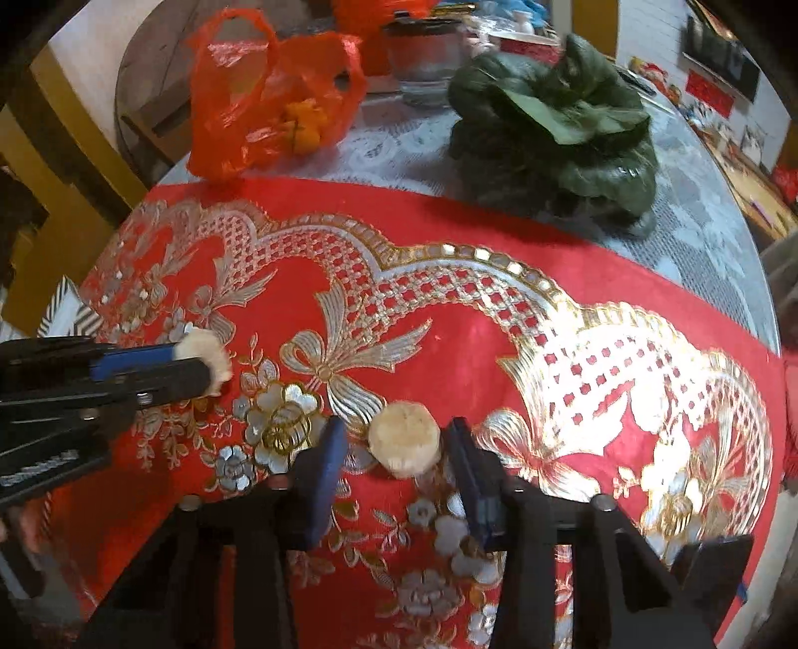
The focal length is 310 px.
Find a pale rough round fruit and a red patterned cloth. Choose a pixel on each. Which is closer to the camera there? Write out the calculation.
Pale rough round fruit: pixel (403, 433), depth ≈ 11.6 cm
Red patterned cloth: pixel (344, 300), depth ≈ 16.6 cm
Compare the depths: 11.6 < 16.6
Closer to the camera: pale rough round fruit
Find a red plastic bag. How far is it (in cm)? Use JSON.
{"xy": [292, 116], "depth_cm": 24.3}
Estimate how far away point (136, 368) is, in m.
0.095
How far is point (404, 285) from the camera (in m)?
0.163
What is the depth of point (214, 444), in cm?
14.4
